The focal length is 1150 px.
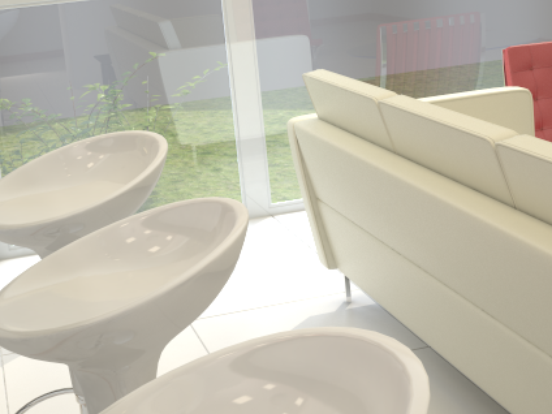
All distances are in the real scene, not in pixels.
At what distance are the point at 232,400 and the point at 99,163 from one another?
1.46 meters

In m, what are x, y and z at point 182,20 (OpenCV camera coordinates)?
(-0.45, -0.91, 5.55)

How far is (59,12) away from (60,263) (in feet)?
11.7

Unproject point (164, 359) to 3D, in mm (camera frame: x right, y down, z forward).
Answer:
(-388, 531, 4076)

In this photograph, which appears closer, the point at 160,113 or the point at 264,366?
the point at 264,366

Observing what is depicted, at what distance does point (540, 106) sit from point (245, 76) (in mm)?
1460

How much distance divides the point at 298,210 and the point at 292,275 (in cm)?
107

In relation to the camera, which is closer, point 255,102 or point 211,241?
point 211,241

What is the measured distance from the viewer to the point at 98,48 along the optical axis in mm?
5470

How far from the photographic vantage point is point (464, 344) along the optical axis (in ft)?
10.5

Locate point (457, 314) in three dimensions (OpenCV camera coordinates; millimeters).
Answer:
(493, 290, 3147)

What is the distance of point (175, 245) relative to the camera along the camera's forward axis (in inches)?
79.7

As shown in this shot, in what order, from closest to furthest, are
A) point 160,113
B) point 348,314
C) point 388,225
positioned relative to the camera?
point 388,225, point 348,314, point 160,113

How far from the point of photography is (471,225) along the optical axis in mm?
2786

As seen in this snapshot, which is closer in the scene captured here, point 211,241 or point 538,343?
point 211,241

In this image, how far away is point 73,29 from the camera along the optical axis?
542 cm

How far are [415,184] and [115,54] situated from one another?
8.97ft

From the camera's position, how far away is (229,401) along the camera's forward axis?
53.8 inches

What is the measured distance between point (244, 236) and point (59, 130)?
3846mm

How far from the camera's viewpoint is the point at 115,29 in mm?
5472

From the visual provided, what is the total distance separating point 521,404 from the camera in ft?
9.59

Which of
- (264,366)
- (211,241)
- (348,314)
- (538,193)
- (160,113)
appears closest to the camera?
(264,366)

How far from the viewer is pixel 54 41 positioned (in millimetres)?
5406
